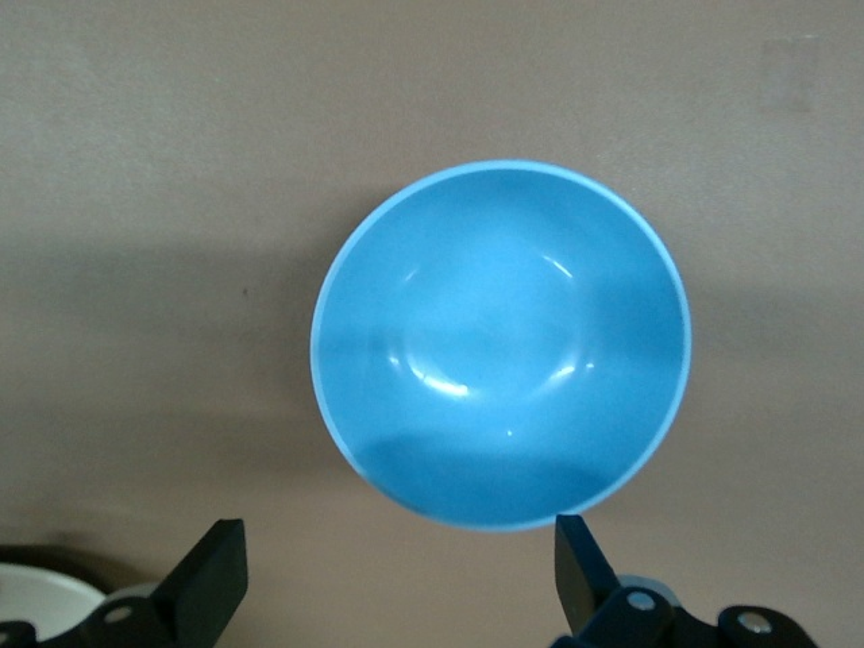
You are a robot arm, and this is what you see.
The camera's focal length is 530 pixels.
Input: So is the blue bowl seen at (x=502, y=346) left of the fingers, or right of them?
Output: Right
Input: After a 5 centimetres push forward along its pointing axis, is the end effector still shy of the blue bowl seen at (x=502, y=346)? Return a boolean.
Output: True
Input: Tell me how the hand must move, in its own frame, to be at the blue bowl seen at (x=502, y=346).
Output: Right 4.0 centimetres, then up 4.8 centimetres, then forward 7.6 centimetres
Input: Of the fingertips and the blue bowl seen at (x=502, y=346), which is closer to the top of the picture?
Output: The blue bowl seen at (x=502, y=346)
